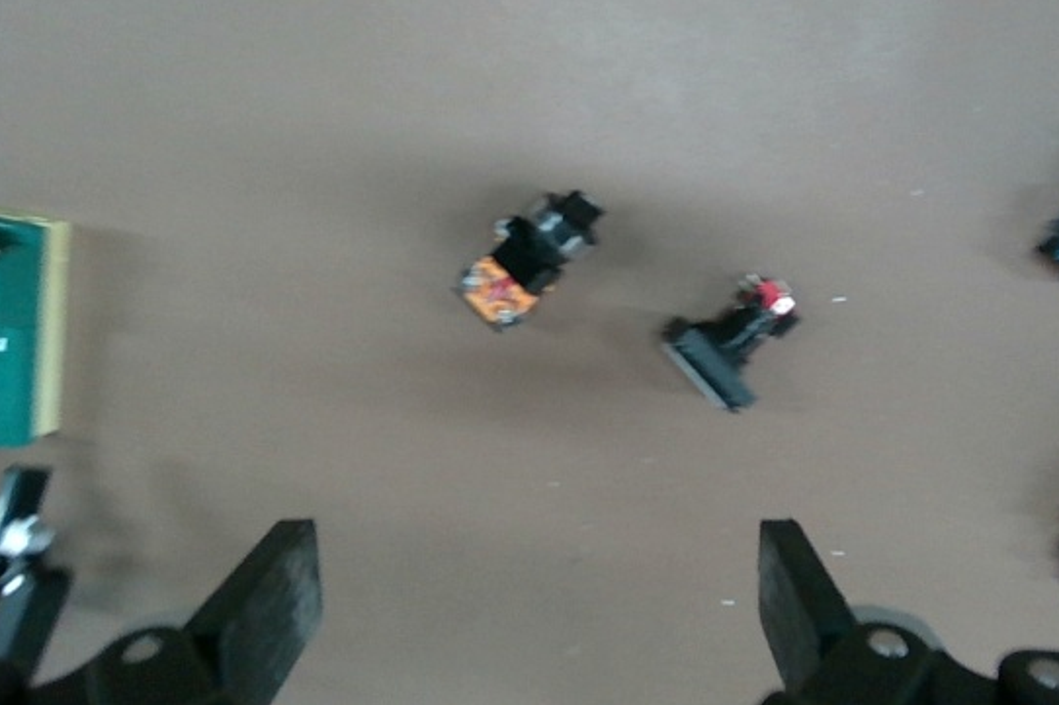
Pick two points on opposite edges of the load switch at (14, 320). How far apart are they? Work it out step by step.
Actual span ≈ 12.1 cm
Endpoints: (14, 215), (14, 446)
Apparent span = 446 - 215 = 231 px
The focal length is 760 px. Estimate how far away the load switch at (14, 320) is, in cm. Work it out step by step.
Depth = focal length · actual span / apparent span = 760 · 12.1 / 231 = 39.8 cm
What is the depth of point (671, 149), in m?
0.38
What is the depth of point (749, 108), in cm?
37.6
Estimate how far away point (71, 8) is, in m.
0.38
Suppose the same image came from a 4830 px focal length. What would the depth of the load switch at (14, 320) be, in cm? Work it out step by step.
Depth = focal length · actual span / apparent span = 4830 · 12.1 / 231 = 253.0 cm
